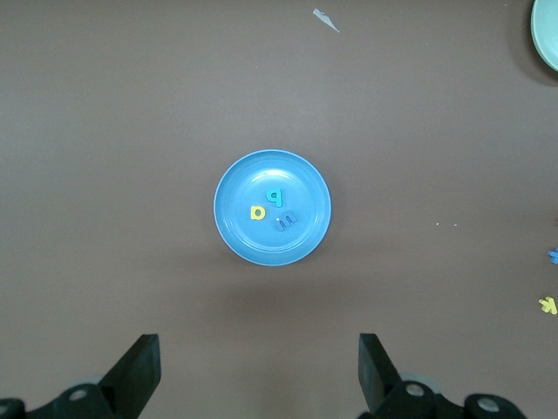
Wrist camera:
Quick one: depth of the blue plate at 308,238? 0.586 m.
What is the distance between the camera and the spot at 412,24? 0.558 m.
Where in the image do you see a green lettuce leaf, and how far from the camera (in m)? Not in the image.
